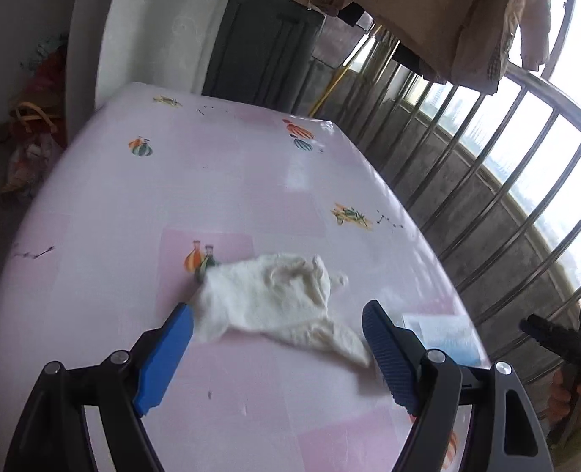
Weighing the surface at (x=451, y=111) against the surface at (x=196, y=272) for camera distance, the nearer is the surface at (x=196, y=272).
